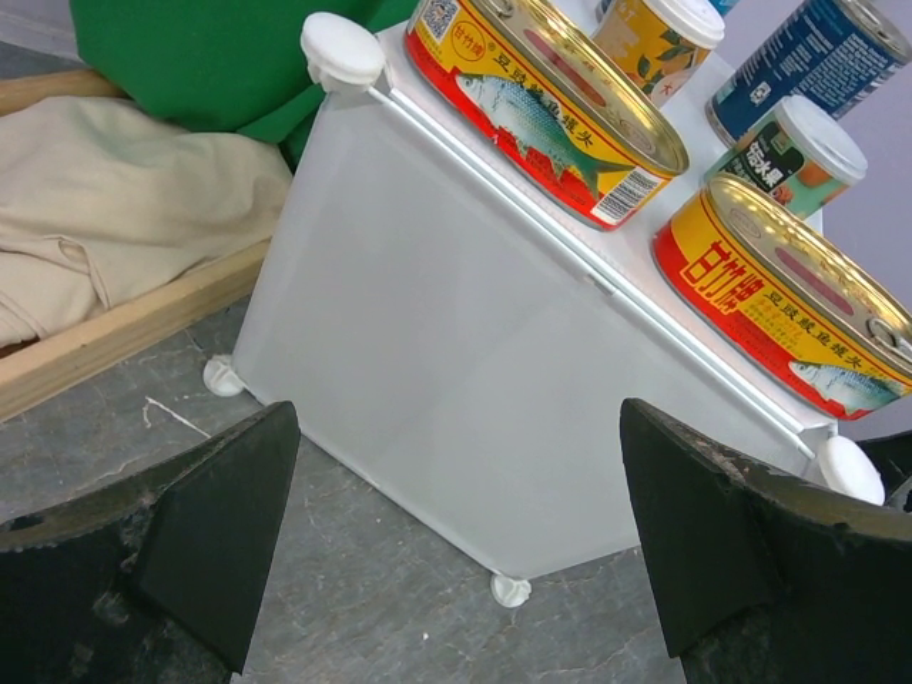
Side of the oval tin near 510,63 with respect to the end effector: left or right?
From what I can see, right.
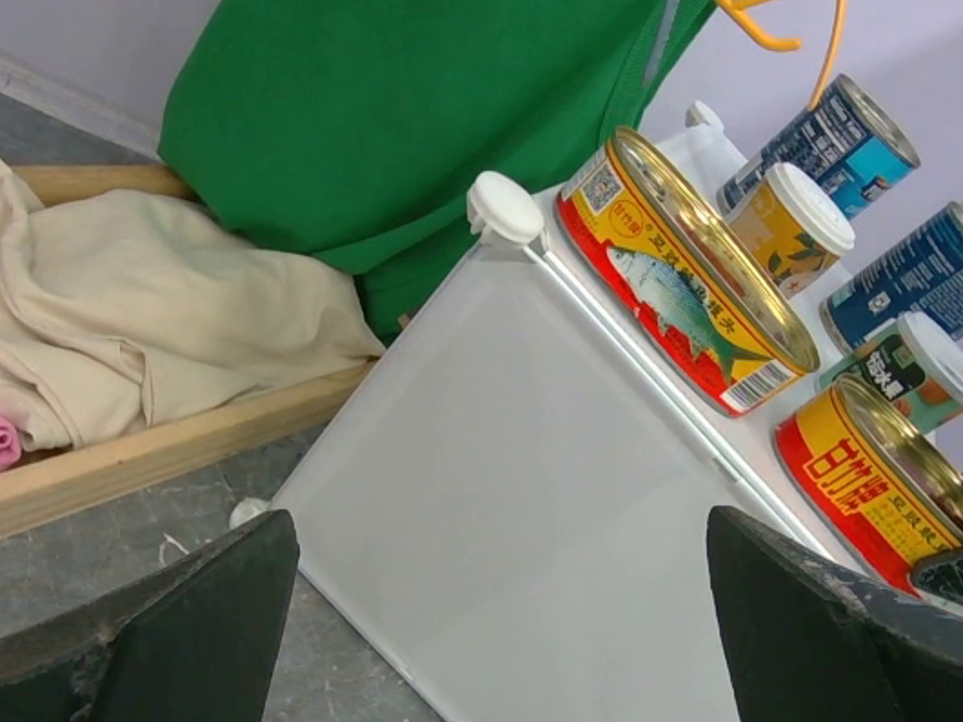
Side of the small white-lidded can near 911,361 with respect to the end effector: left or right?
From what I can see, right.
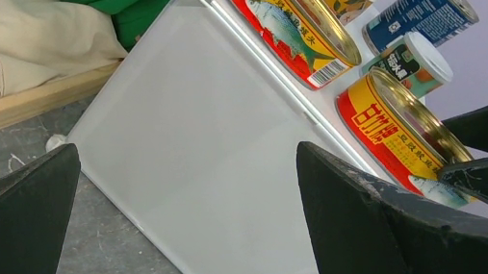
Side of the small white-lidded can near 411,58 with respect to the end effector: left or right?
From what I can see, right.
